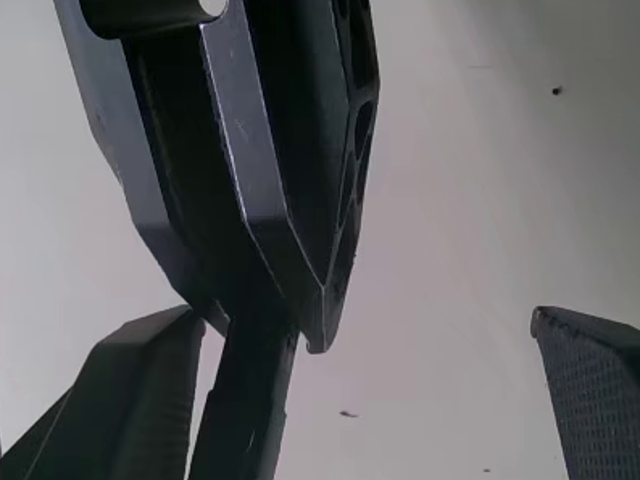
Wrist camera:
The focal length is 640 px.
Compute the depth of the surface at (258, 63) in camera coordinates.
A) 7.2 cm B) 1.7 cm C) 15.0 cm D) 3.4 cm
A
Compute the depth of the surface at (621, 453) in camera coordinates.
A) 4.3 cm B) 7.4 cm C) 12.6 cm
B
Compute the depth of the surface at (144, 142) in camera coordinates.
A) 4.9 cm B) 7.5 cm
B
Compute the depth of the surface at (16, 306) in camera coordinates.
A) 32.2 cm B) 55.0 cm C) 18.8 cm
C
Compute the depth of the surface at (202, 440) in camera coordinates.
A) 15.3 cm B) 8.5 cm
B
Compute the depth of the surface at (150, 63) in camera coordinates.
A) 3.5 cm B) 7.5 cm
B
